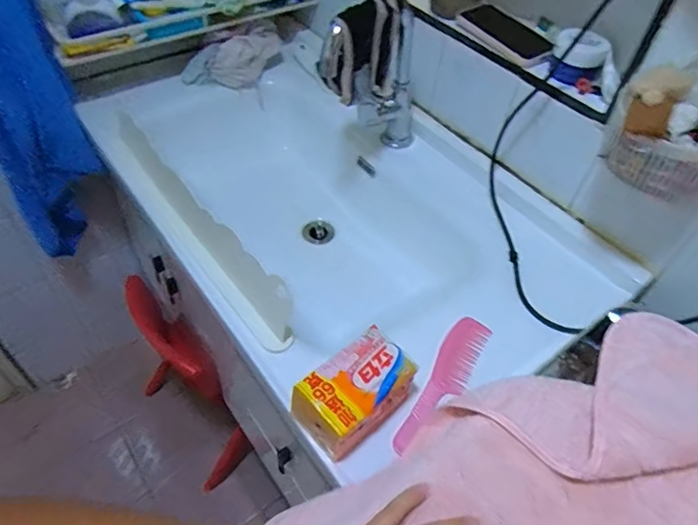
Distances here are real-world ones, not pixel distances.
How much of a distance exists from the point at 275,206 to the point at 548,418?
63.7 cm

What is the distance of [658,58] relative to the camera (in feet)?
1.854

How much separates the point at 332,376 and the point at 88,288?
100.0 centimetres

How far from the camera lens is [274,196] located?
951mm

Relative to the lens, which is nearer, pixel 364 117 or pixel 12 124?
pixel 364 117

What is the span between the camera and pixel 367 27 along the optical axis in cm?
66.8

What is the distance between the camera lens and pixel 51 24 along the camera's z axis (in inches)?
30.84

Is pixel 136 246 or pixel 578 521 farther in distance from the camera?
pixel 136 246

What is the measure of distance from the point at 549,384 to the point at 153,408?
1186 mm

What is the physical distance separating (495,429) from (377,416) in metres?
0.138

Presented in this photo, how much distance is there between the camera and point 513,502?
0.396 metres

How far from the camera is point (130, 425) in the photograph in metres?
1.347

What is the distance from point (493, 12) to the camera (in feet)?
2.596

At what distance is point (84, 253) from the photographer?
3.976 ft

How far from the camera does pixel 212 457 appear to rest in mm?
1240

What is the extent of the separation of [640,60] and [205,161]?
2.247 ft

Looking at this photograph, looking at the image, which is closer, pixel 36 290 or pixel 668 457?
pixel 668 457

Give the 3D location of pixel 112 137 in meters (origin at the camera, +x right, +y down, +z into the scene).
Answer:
(-0.405, -0.213, 0.879)

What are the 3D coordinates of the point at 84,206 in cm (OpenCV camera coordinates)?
(-56.7, -12.0, 110.0)

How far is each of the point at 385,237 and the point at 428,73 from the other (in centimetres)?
27.6

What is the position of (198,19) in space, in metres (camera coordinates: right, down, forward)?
(-0.255, -0.412, 0.872)

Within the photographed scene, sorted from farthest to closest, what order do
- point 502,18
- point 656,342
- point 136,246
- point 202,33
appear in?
point 136,246 > point 202,33 > point 502,18 > point 656,342

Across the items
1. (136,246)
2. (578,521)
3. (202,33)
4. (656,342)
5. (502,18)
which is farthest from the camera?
(136,246)
